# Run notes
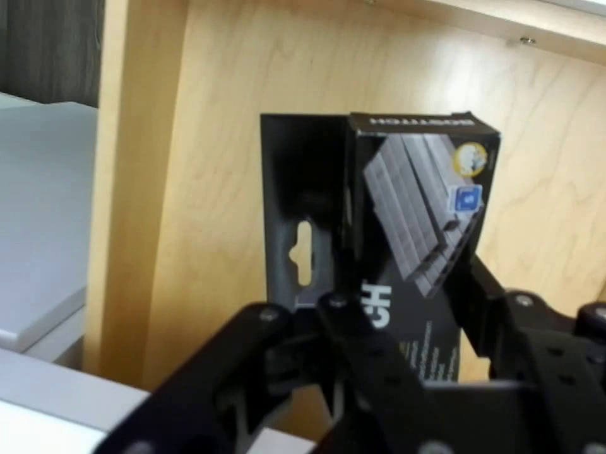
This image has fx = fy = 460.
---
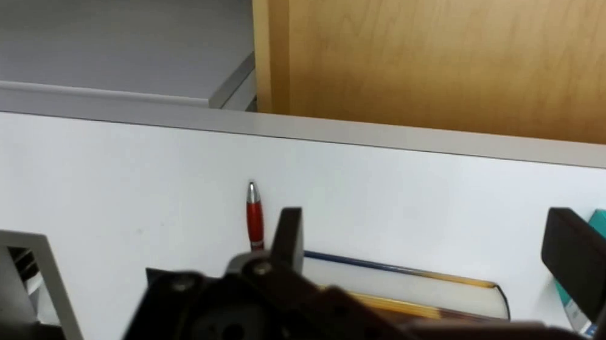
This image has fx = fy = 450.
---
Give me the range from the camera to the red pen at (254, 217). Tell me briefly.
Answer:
Around 35.8 centimetres.
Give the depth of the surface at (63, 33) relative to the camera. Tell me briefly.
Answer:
53.2 centimetres from the camera.
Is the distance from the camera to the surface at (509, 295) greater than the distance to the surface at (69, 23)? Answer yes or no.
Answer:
no
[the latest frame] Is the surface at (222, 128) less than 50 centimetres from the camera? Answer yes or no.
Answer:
yes
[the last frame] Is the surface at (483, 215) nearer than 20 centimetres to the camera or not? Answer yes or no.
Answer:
no
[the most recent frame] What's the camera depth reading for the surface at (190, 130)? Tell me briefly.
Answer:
Roughly 33.3 centimetres from the viewpoint.
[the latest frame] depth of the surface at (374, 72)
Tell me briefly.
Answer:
44.9 centimetres or so.
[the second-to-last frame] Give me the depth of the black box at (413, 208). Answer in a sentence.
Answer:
Its depth is about 12.8 centimetres.
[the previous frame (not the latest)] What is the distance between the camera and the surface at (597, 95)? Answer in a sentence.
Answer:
The surface at (597, 95) sits about 31.3 centimetres away.
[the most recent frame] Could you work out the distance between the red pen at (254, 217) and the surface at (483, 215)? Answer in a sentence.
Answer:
They're about 17.9 centimetres apart.
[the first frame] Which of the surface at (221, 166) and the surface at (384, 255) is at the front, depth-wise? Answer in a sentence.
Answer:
The surface at (384, 255) is closest.
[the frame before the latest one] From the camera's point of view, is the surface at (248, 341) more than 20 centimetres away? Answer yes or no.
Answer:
no
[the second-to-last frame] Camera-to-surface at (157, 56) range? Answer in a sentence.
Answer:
The camera is 31.5 centimetres from the surface at (157, 56).
